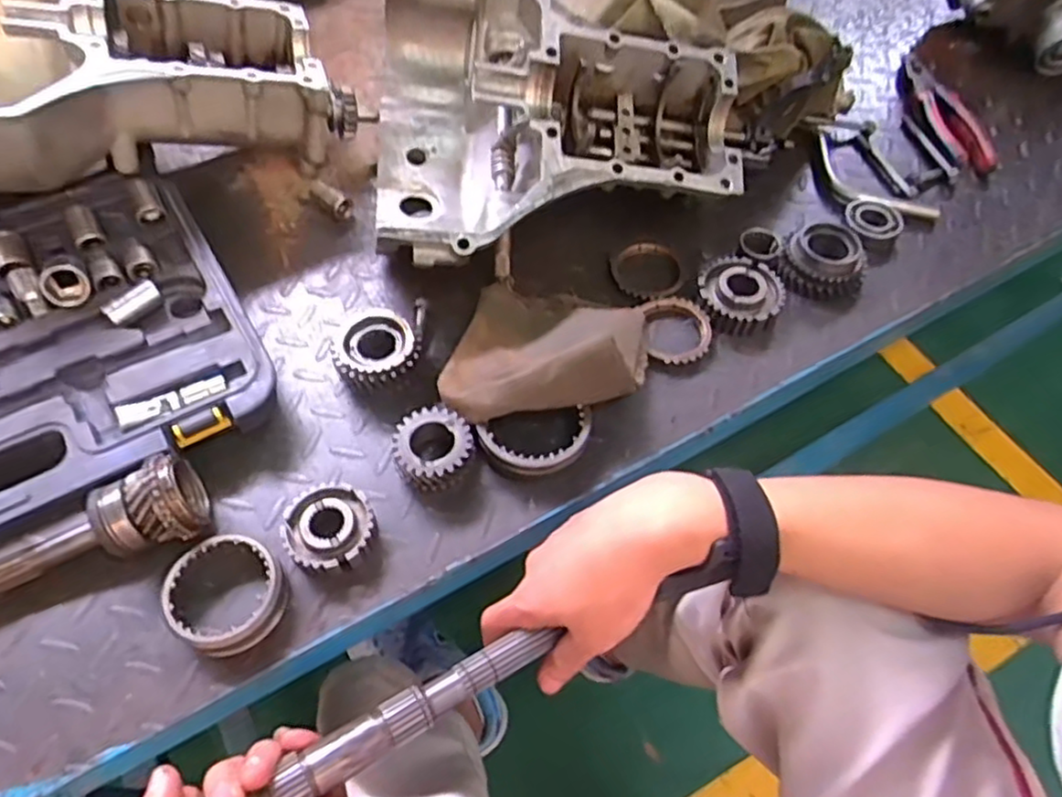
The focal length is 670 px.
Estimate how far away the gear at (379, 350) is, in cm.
50.4
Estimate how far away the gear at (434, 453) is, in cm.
46.3
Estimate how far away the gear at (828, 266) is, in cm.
58.2
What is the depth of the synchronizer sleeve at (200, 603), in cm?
40.8
